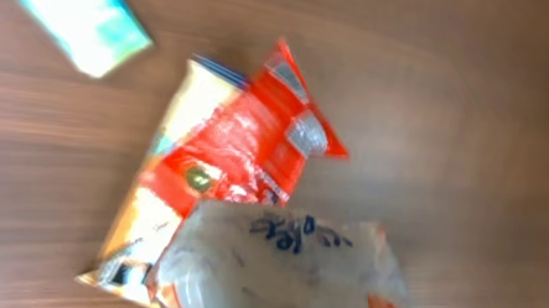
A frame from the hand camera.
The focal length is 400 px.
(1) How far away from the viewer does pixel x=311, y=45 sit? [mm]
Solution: Its depth is about 387 mm.
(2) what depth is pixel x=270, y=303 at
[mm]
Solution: 67 mm.
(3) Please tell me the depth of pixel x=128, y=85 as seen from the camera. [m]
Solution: It's roughly 0.334 m from the lens.
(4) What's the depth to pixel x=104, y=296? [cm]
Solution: Approximately 35.8 cm.
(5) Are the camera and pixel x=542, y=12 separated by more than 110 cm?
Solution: no
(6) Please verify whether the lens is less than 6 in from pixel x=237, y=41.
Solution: no
